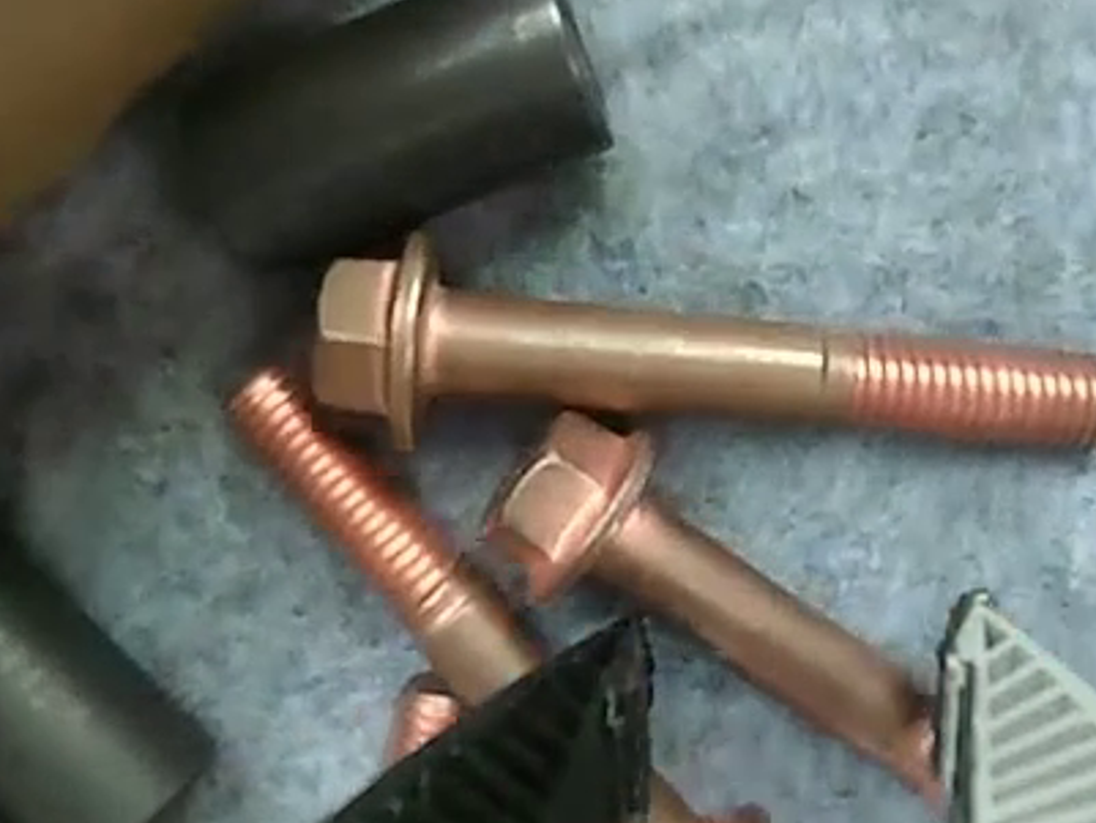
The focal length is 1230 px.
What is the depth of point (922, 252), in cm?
11.9
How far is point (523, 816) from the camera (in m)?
0.101
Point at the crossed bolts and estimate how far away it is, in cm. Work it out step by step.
Location: (711, 351)
Opposite edges: (315, 343), (971, 340)
Size in the image = √((971 − 315)² + (343 − 340)²) = 656 px
Actual size ≈ 6.0 cm
Distance = focal length × actual size / size in the image = 1230 × 6.0 / 656 = 11.2 cm
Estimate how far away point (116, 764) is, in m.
0.117
